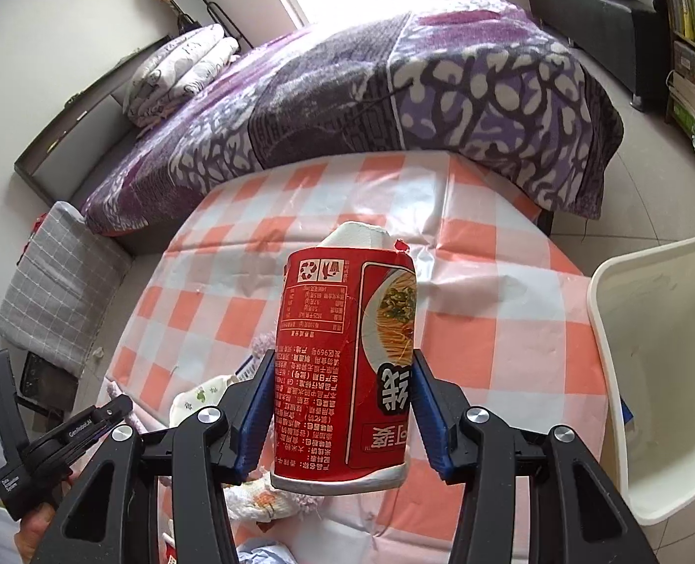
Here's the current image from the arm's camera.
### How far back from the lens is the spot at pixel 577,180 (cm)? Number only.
30.6

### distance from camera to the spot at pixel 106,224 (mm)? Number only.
933

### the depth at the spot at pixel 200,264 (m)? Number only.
0.394

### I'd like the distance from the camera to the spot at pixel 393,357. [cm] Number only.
9.8

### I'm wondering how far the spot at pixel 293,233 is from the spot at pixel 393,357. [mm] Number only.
264

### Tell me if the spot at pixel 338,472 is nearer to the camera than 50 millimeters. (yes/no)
No.

